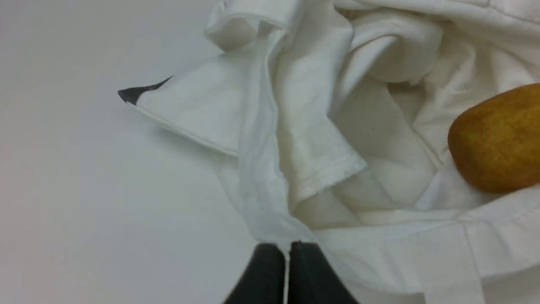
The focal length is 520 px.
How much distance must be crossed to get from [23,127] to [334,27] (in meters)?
0.268

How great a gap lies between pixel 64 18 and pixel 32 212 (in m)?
0.278

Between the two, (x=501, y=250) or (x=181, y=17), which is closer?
(x=501, y=250)

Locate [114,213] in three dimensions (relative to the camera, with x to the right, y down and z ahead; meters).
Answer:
(-0.104, 0.041, 0.351)

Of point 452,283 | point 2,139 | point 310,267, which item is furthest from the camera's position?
point 2,139

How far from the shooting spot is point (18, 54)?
0.509 meters

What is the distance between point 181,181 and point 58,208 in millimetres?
84

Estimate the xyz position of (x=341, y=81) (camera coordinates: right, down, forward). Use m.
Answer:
(0.042, -0.041, 0.307)

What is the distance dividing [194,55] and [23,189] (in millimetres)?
194

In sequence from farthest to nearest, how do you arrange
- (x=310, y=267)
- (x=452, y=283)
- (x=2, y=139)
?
(x=2, y=139)
(x=452, y=283)
(x=310, y=267)

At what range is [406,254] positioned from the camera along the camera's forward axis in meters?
0.271

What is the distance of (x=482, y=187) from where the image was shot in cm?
32.2

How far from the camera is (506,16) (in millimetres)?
315

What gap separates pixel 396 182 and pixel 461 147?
49mm

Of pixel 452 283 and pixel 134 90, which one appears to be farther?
pixel 134 90

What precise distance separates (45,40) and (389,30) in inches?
14.27

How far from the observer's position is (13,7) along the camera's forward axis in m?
0.583

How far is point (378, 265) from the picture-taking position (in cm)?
26.9

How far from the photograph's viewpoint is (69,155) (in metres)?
0.397

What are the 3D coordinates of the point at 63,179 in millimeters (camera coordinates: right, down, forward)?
(-148, 20, 379)

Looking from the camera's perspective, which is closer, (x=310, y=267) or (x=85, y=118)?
(x=310, y=267)

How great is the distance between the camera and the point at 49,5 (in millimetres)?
581

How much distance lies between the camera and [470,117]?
0.325m
